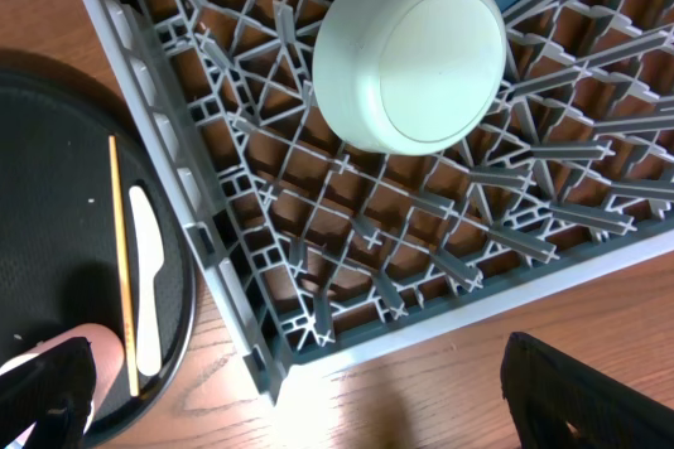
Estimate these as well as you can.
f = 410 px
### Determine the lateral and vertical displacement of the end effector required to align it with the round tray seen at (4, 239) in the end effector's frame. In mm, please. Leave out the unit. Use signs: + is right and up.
(-264, -97)

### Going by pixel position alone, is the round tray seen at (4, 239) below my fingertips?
no

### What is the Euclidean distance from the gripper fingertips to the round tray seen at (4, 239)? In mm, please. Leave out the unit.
379

